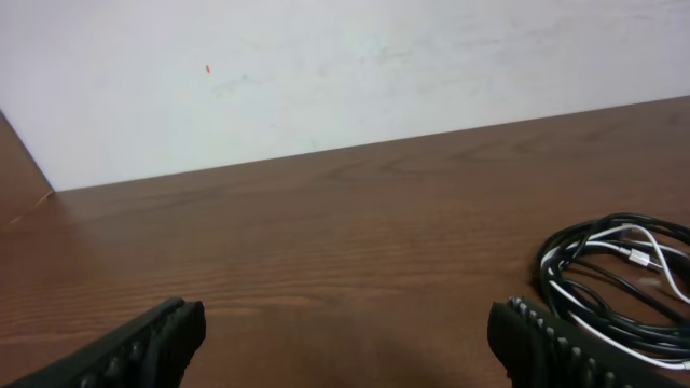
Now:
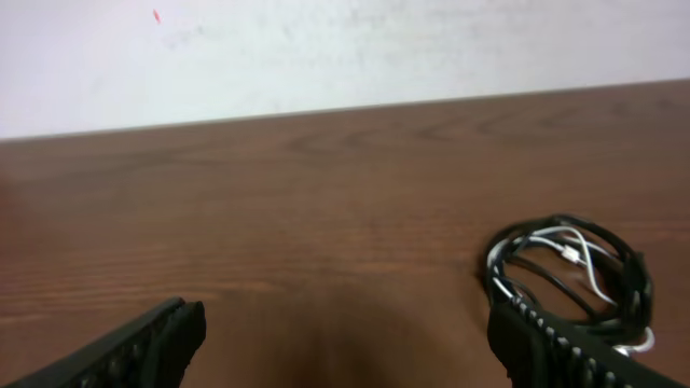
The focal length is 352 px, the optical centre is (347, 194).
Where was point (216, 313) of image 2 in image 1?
[253, 327]
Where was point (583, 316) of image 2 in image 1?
[669, 323]
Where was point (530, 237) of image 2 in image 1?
[588, 242]
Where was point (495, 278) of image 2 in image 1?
[552, 281]
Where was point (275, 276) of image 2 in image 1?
[313, 291]
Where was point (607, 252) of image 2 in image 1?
[686, 254]
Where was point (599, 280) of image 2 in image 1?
[682, 286]
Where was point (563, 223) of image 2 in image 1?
[625, 224]
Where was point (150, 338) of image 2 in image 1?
on the gripper
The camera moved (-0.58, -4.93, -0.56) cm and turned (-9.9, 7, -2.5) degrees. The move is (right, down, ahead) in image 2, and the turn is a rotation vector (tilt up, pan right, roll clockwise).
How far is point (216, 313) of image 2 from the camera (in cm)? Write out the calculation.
Same point in image 1: (253, 327)
Lens distortion: small
Without the rotation = (253, 327) rotated by (9.9, -7, 2.5) degrees = (206, 260)
Shift in y = 260 − 313 = -53 px
Pixels from centre = 260 − 194 = 66 px
Depth = (focal length × move down − pixels from centre × move ahead) / shift = (352 × (-4.93) − 66 × (-0.56)) / (-53) = (-1735.36 − (-36.96)) / (-53) = -1698.4 / (-53) = 32.0 cm
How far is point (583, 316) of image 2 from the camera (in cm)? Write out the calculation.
Same point in image 1: (669, 323)
Lens distortion: small
Without the rotation = (669, 323) rotated by (9.9, -7, 2.5) degrees = (582, 260)
Shift in y = 260 − 316 = -56 px
Pixels from centre = 260 − 194 = 66 px
Depth = (focal length × move down − pixels from centre × move ahead) / shift = (352 × (-4.93) − 66 × (-0.56)) / (-56) = (-1735.36 − (-36.96)) / (-56) = -1698.4 / (-56) = 30.3 cm
